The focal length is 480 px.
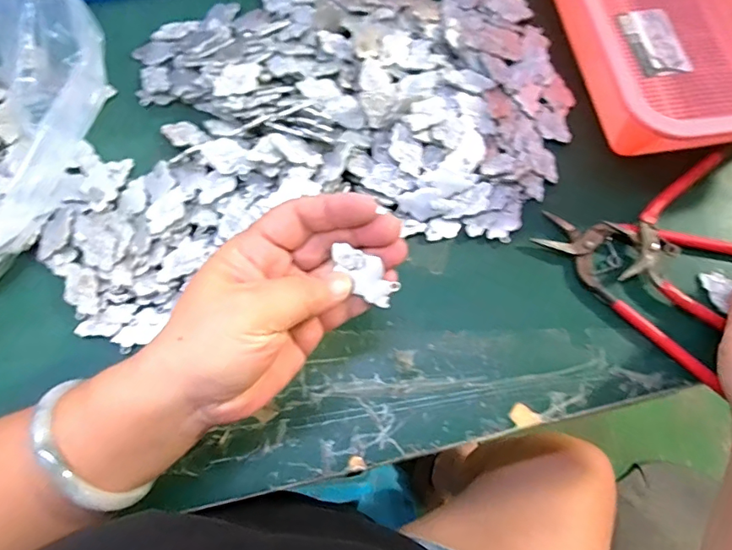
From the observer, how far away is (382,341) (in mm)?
326

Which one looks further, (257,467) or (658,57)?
(658,57)

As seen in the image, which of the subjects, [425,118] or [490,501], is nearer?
[425,118]

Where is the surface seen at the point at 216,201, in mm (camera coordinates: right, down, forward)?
(-105, -52, 338)

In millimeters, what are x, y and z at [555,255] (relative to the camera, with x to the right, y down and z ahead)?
(136, -14, 344)

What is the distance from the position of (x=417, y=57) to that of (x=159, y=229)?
0.772ft

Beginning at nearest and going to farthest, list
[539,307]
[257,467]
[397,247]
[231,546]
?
[231,546]
[397,247]
[257,467]
[539,307]

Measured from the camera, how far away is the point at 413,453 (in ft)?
0.99

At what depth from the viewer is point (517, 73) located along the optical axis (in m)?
0.38

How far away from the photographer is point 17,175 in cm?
32.5

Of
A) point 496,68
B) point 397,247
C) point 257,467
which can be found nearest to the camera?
point 397,247

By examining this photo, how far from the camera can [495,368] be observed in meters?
0.32

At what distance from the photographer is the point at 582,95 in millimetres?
386

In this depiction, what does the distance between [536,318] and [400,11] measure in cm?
27.0

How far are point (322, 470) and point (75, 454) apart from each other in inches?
5.57

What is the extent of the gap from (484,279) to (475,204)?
5.4 centimetres

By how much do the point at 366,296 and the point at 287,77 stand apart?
0.706ft

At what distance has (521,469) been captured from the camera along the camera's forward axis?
504 millimetres

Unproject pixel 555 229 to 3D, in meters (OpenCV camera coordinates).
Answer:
(0.138, -0.033, 0.351)

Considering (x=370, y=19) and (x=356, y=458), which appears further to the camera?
(x=370, y=19)

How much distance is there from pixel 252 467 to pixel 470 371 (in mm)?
152

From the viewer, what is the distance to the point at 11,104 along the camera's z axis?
0.34m

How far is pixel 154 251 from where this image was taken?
13.01 inches
